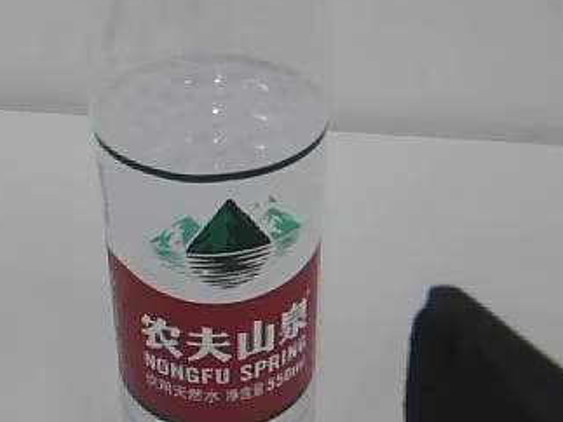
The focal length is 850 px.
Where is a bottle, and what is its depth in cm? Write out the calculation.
Position in the image: (213, 54)
Edges: (92, 121), (326, 129)
Apparent span = √((326 - 92)² + (129 - 121)²) = 234 px
Physical span ≈ 5.9 cm
Distance = focal length × physical span / apparent span = 850 × 5.9 / 234 = 21.4 cm
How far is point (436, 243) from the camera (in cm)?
37.6
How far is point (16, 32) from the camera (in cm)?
47.9
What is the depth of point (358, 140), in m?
0.45
